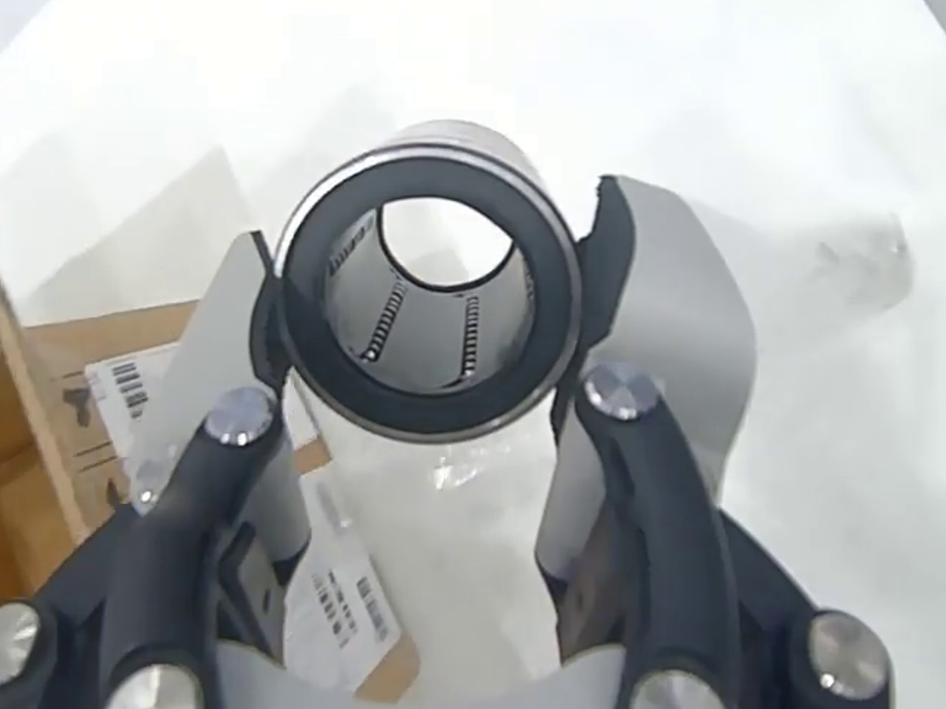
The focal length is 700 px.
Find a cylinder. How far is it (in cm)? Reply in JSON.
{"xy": [419, 353], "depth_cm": 12.3}
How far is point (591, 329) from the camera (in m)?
0.101
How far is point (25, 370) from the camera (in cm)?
25.8
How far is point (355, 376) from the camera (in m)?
0.113
